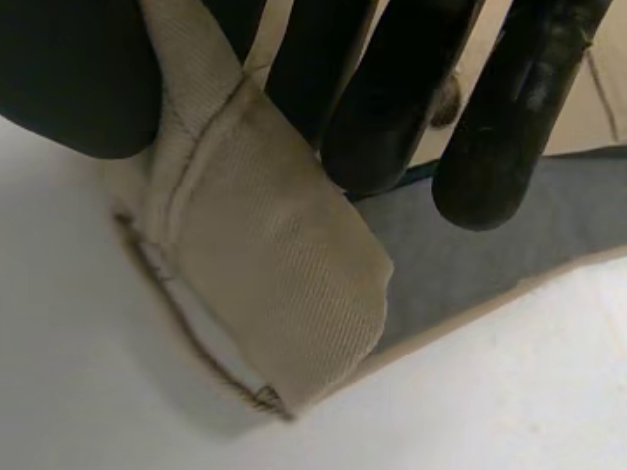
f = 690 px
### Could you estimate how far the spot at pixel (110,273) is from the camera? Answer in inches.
Estimated at 6.1 inches.

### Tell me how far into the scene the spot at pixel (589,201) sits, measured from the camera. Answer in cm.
The spot at pixel (589,201) sits about 25.7 centimetres away.

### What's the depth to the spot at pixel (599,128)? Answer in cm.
Roughly 27.3 centimetres from the viewpoint.

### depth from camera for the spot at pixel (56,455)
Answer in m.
Around 0.140 metres.

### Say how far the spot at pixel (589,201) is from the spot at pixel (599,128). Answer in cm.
The distance is about 3.5 centimetres.

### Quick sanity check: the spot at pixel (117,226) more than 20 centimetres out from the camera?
no

